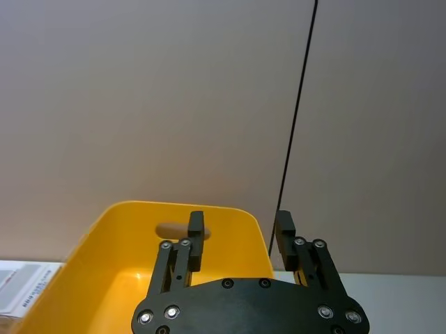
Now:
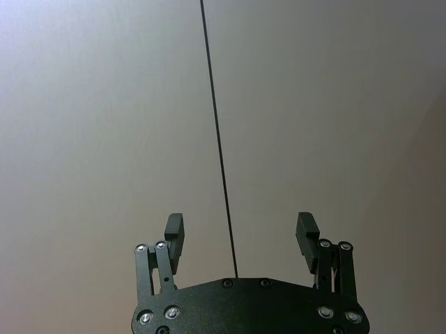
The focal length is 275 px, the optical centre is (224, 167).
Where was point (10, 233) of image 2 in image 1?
[48, 28]
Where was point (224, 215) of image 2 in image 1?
[299, 73]
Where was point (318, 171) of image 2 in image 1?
[432, 48]
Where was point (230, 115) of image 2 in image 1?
out of view
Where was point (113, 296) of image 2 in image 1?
[154, 133]
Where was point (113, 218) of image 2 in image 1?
[168, 42]
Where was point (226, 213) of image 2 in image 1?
[301, 72]
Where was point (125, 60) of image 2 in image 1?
out of view
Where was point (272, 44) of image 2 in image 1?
out of view
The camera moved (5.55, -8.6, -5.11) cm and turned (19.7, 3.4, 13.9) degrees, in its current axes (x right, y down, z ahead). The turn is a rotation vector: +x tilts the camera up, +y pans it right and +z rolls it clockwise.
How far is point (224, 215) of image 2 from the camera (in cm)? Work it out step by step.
Match in image 1: (299, 73)
Lens distortion: small
Corrected for the turn = (299, 73) rotated by (-19.7, -3.4, -13.9) degrees = (266, 159)
Shift in y = 159 - 215 = -56 px
Pixels from centre = 159 - 167 = -8 px
Depth = (focal length * move down - pixels from centre * move ahead) / shift = (275 * (-8.6) - (-8) * (-5.11)) / (-56) = (-2365 - 40.88) / (-56) = -2405.88 / (-56) = 43.0 cm
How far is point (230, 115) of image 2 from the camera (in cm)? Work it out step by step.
Match in image 1: out of view, so can't triangulate
Depth by eye: about 42.1 cm
